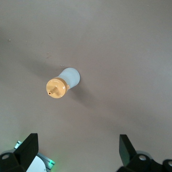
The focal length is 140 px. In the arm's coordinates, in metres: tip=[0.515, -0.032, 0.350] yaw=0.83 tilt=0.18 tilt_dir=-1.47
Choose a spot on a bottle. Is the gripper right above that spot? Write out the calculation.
Bottle: pixel (62, 83)
Going straight down, the gripper lands at: (96, 79)
Error right in the image ≈ -0.077 m
Error up in the image ≈ 0.020 m (measured parallel to the ground, though from here the point appears below the landing spot)
Image right, in the arm's axes = (cos(yaw), sin(yaw)) = (cos(0.83), sin(0.83)) = (0.675, 0.738)
Image up, in the arm's axes = (-sin(yaw), cos(yaw)) = (-0.738, 0.675)
Move = error right × image right + error up × image up = -0.077 × (0.675, 0.738) + 0.020 × (-0.738, 0.675) = (-0.067, -0.043) m
Goal = tip + move = (0.515, -0.032) + (-0.067, -0.043) = (0.448, -0.075) m
Length of the move = √((-0.067)² + (-0.043)²) = 0.080 m
Lined up (within 0.02 m)? 0.080 ≥ 0.02, so no
